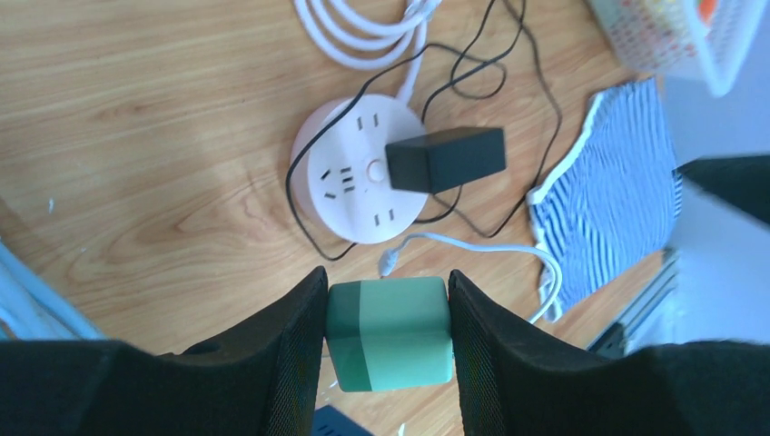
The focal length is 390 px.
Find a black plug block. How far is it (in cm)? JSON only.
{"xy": [442, 159], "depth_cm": 23.8}
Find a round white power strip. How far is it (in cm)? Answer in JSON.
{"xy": [349, 200], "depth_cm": 25.7}
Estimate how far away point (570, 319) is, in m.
0.51
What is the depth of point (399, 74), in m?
0.30
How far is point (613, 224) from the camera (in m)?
0.49
